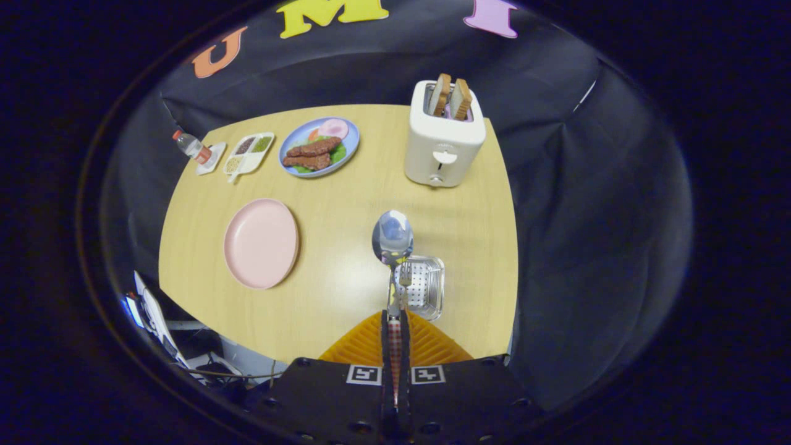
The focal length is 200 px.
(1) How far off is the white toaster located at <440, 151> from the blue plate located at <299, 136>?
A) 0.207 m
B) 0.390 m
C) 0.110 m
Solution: B
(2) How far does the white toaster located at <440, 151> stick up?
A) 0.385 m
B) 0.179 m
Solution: B
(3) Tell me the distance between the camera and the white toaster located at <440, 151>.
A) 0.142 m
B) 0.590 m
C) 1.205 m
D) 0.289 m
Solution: D
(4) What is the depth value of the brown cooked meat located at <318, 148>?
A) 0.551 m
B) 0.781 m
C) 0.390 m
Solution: C
